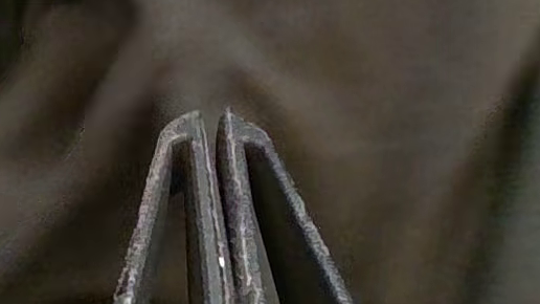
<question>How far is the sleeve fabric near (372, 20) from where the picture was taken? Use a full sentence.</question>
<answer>The sleeve fabric near (372, 20) lies at roughly 5.3 inches from the camera.</answer>
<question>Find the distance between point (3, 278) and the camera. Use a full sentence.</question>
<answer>In camera coordinates, point (3, 278) has a depth of 4.5 inches.</answer>
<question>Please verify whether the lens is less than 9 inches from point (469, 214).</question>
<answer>yes</answer>
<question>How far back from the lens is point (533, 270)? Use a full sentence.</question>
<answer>Measured from the camera, point (533, 270) is 5.4 inches away.</answer>
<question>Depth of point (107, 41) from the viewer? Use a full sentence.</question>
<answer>From where the picture was taken, point (107, 41) is about 5.2 inches away.</answer>
